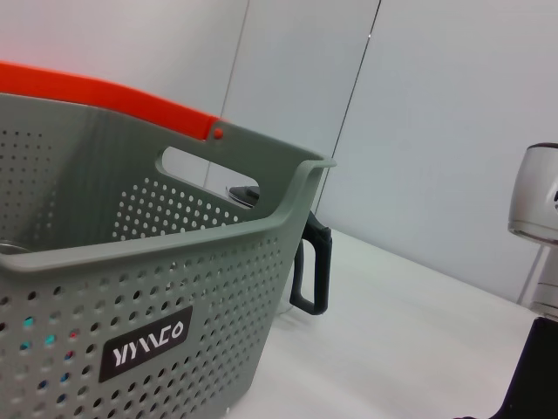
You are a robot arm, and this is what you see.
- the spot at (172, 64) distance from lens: 56.1cm
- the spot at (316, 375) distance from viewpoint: 47.0cm
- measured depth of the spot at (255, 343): 37.6cm
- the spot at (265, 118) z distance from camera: 74.7cm
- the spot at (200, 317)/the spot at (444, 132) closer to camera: the spot at (200, 317)
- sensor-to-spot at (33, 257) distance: 18.2cm
